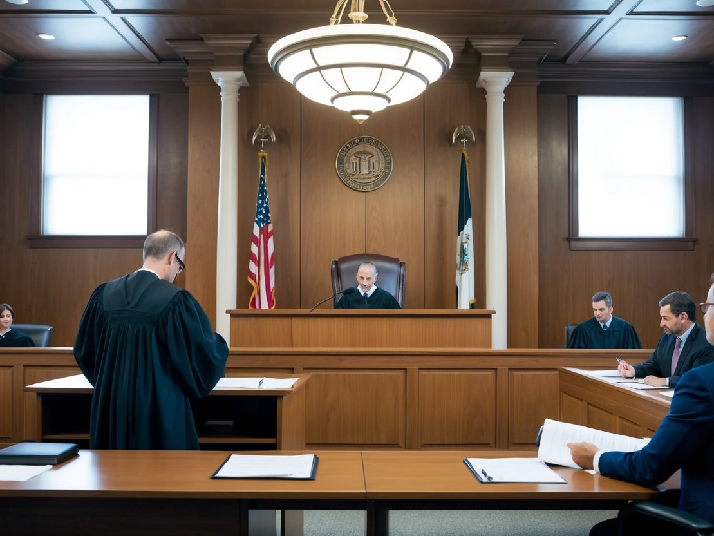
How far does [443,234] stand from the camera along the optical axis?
310 inches

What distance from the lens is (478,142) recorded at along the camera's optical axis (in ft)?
25.7

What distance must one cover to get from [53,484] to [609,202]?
24.5 ft

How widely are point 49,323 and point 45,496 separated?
22.2 feet

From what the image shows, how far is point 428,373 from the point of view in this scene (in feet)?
16.2

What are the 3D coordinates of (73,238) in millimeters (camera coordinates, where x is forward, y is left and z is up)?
(8039, 3380, 356)

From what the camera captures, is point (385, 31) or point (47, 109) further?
point (47, 109)

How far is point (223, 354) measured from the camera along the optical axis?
2912mm

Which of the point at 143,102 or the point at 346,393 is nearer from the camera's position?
the point at 346,393

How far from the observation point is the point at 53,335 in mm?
7977

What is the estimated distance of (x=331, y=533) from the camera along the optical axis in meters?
3.65

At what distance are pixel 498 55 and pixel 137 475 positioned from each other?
652cm

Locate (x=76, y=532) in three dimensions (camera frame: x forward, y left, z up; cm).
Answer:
(197, 82, -77)

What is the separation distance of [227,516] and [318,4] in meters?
5.79

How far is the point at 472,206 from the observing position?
7.84 meters

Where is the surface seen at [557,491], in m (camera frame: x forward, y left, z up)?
(1.88, -0.56, -0.62)

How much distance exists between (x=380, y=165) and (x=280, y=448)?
5060mm

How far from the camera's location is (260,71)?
779cm

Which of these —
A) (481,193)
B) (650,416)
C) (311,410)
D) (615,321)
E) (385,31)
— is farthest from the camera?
(481,193)

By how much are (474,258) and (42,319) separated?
16.8 ft

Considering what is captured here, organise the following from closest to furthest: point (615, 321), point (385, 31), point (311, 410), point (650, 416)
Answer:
point (650, 416), point (385, 31), point (311, 410), point (615, 321)

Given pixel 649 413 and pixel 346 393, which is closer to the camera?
pixel 649 413

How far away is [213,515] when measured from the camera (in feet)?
6.39
